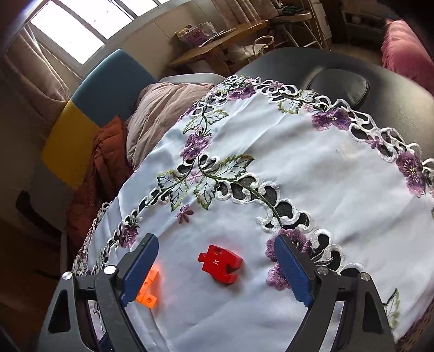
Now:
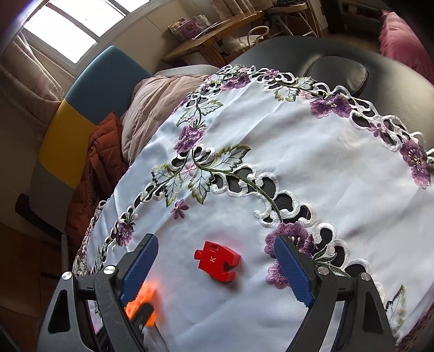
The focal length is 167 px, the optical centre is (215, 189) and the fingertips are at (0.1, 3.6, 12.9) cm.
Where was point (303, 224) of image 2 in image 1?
[302, 230]
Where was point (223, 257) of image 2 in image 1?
[226, 259]
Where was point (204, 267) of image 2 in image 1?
[208, 269]
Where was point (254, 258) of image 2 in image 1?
[255, 262]
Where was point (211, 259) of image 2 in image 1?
[214, 262]
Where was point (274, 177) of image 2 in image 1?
[276, 186]
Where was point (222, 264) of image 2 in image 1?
[225, 266]
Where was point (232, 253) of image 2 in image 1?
[235, 256]
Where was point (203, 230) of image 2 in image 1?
[206, 235]
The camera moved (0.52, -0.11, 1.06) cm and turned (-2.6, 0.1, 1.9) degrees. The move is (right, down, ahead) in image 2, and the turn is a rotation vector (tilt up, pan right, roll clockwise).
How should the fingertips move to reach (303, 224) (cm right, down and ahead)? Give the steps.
Same point in image 1: (302, 230)
Lens distortion: too large to triangulate
Estimated depth: about 13.3 cm
Right of the camera: about 7.9 cm
Down from the camera: about 3.1 cm
From the fingertips = (right, down, depth) - fingertips = (7.9, 3.1, 13.3) - (0.1, 3.6, 12.9) = (7.8, -0.5, 0.4) cm
Between the fingers? no
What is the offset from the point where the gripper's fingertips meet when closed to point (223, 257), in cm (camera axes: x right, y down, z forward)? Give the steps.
Same point in image 1: (226, 259)
Lens distortion: small
With the camera's turn undone = (226, 259) rotated by (2.6, -0.1, -1.9) degrees = (228, 250)
Parallax in y = 250 - 257 = -7 px, too small to triangulate
Estimated depth: about 14.9 cm
Right of the camera: about 0.7 cm
Down from the camera: about 6.4 cm
From the fingertips = (right, down, depth) - fingertips = (0.7, 6.4, 14.9) - (0.1, 3.6, 12.9) = (0.6, 2.8, 2.0) cm
Between the fingers? no
